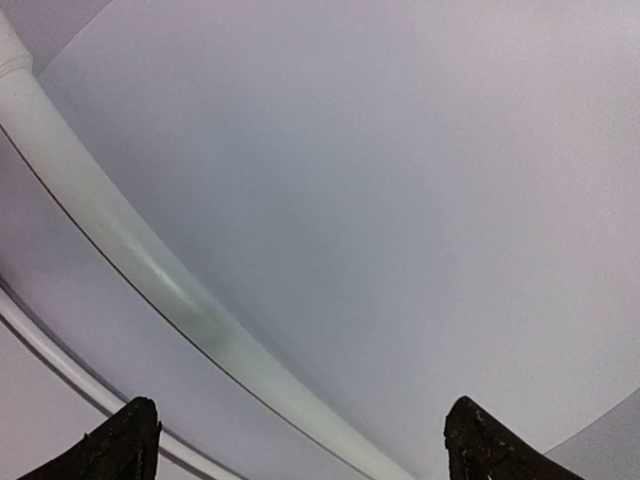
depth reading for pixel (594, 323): 49.3 centimeters
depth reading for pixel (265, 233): 35.8 centimeters
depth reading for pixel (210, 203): 33.8 centimeters
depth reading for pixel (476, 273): 40.9 centimeters
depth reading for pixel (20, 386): 30.4 centimeters
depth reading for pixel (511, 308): 44.4 centimeters
